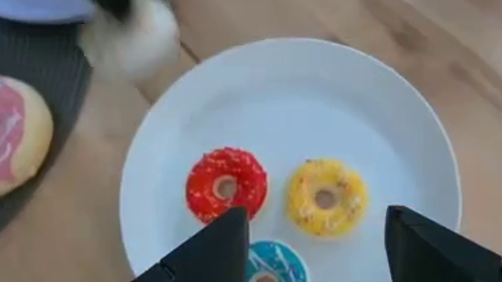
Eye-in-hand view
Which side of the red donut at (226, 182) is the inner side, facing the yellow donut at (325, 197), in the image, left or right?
right
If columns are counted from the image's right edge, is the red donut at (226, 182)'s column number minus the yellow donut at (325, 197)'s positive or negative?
positive
